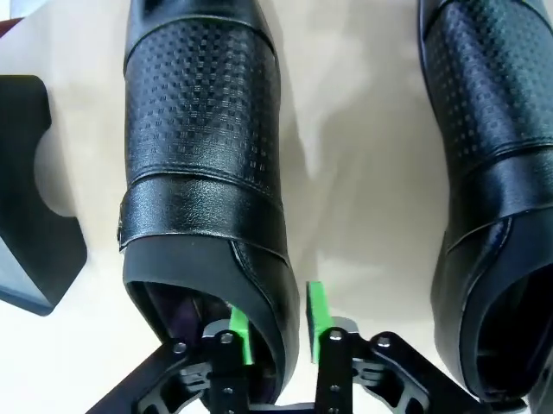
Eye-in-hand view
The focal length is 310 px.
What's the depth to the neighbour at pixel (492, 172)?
From the lens, the neighbour at pixel (492, 172) is about 97 millimeters away.
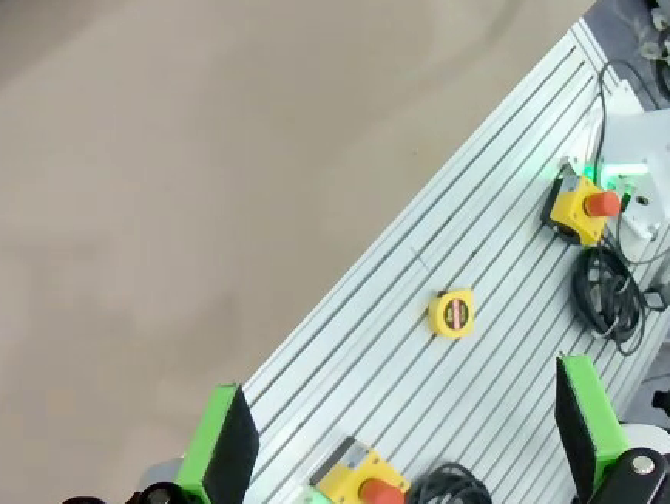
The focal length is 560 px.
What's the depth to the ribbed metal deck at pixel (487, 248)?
From the lens, the ribbed metal deck at pixel (487, 248) is about 738 millimeters away.
